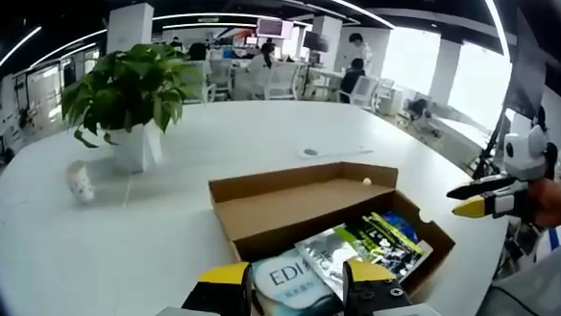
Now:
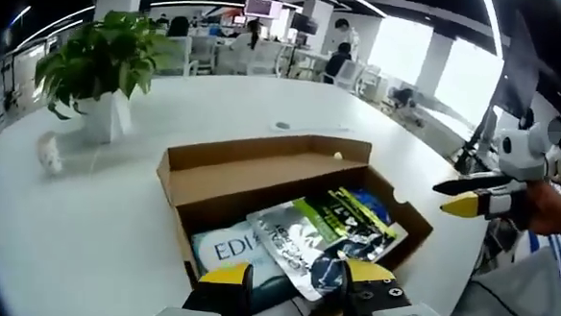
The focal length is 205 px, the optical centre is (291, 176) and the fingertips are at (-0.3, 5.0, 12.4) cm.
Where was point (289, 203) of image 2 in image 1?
[330, 230]
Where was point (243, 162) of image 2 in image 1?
[279, 192]
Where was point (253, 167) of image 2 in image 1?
[292, 197]
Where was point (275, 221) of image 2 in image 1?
[320, 248]
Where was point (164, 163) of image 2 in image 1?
[211, 200]
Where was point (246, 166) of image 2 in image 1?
[285, 196]
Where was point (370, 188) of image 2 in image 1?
[398, 211]
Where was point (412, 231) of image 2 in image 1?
[437, 247]
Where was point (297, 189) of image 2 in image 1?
[337, 218]
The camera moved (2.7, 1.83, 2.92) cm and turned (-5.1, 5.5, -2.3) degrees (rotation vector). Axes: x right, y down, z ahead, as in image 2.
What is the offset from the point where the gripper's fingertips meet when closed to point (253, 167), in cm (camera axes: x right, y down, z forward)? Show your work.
Same point in image 1: (292, 197)
Lens distortion: small
Without the rotation = (292, 197) rotated by (5.1, -5.5, 2.3) degrees = (272, 178)
Shift in x = 272 - 253 = 19 px
Pixels from centre = 272 - 291 = -19 px
Depth = (focal length * move right - pixels from centre * move ahead) / shift = (205 * 2.7 - (-19) * 2.92) / 19 = (553.5 - (-55.48)) / 19 = 608.98 / 19 = 32.1 cm
Right of the camera: about -6.1 cm
Down from the camera: about -1.3 cm
Offset = (right, down, depth) - fingertips = (-6.1, -1.3, 32.1) - (-0.3, 5.0, 12.4) = (-5.8, -6.3, 19.7) cm
Between the fingers? no
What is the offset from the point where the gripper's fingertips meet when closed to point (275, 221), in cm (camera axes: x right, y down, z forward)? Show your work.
Same point in image 1: (320, 248)
Lens distortion: too large to triangulate
Depth by eye: about 21.8 cm
Right of the camera: about -1.8 cm
Down from the camera: about 4.9 cm
Offset = (right, down, depth) - fingertips = (-1.8, 4.9, 21.8) - (-0.3, 5.0, 12.4) = (-1.5, -0.1, 9.4) cm
Between the fingers? no
